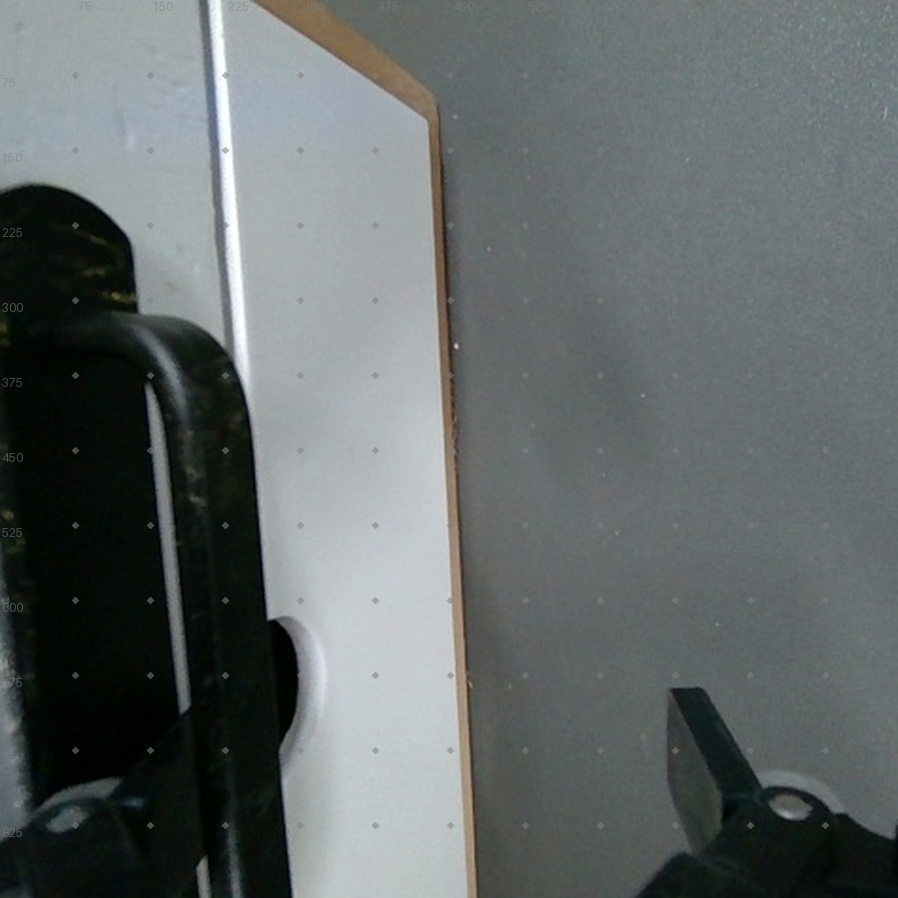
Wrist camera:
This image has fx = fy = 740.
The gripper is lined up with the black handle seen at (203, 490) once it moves 36 mm left and 62 mm up.
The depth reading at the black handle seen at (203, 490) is 112 mm.
